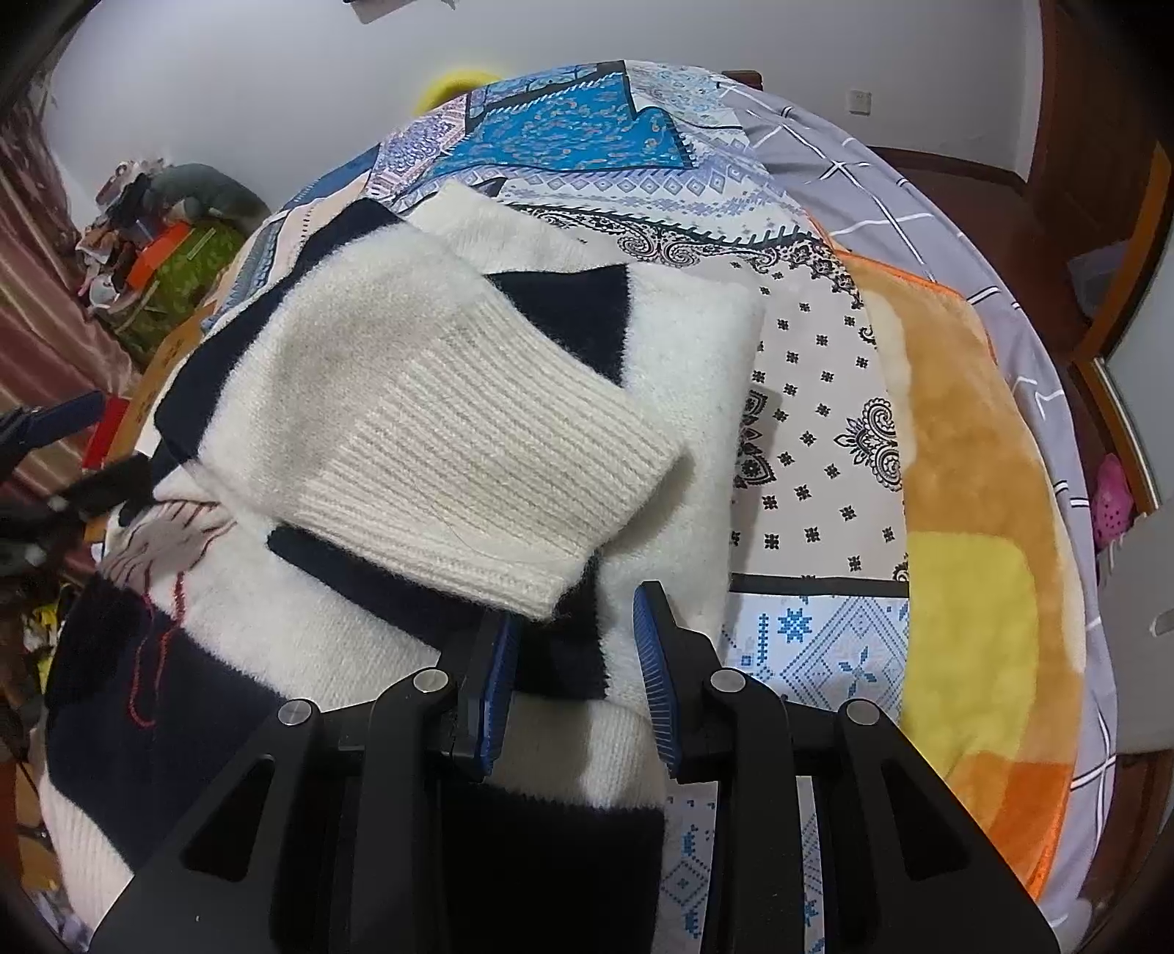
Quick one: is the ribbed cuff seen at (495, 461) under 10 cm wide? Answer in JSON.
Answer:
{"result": true}
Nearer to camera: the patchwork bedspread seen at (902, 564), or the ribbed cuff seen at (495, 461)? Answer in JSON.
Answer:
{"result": "ribbed cuff"}
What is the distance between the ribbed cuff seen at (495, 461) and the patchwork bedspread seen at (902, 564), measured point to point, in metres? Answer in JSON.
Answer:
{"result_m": 0.174}
